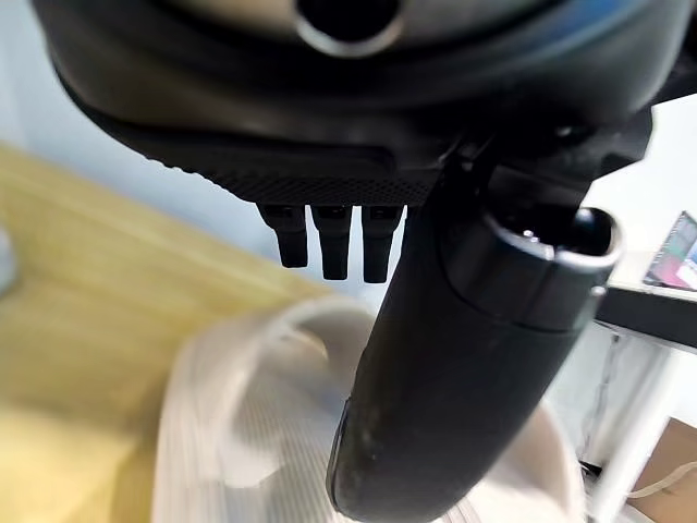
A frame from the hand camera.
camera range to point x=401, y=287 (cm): 6.5
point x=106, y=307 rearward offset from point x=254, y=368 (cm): 7.4
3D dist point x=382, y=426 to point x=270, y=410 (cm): 8.1
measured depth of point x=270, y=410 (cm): 14.1
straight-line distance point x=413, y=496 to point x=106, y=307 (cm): 23.2
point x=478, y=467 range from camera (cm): 7.7
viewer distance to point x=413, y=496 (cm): 9.0
